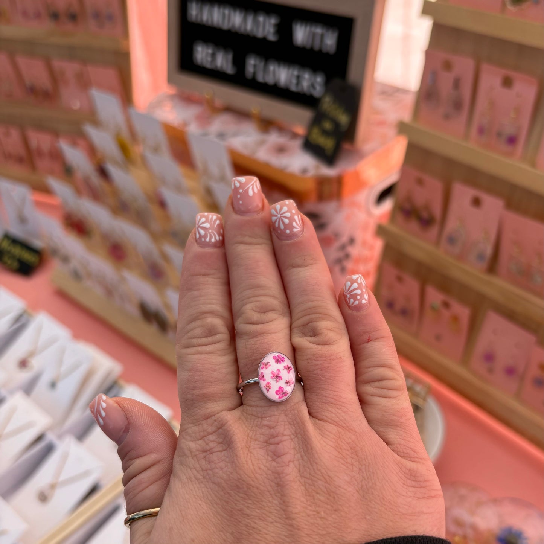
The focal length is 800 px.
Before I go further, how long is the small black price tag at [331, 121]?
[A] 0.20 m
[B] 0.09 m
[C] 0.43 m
B
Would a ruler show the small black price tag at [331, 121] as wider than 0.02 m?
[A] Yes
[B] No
A
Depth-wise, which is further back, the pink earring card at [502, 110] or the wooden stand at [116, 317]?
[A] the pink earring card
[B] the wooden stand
B
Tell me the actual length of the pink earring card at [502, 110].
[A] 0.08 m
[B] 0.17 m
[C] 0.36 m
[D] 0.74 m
A
